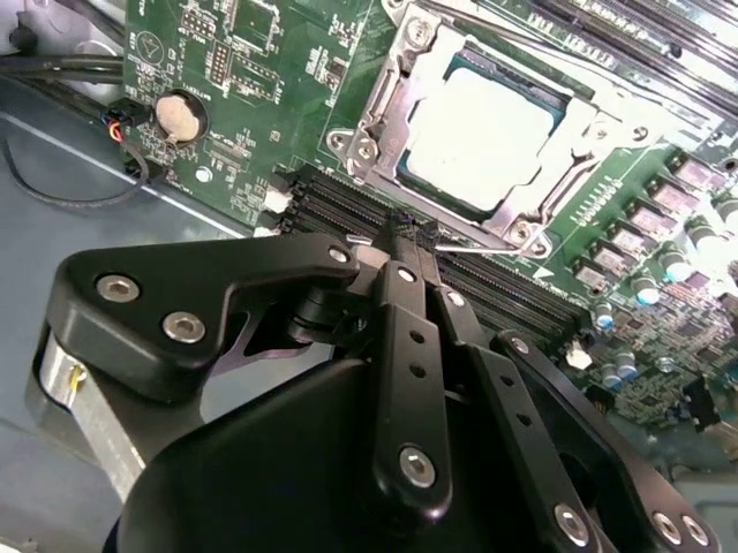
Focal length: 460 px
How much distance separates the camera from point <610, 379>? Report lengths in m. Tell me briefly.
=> The camera is separated from point <610, 379> by 0.211 meters.
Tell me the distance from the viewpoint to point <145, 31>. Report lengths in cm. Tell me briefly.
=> From where the picture was taken, point <145, 31> is about 18.0 centimeters away.
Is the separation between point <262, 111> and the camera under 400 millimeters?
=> Yes
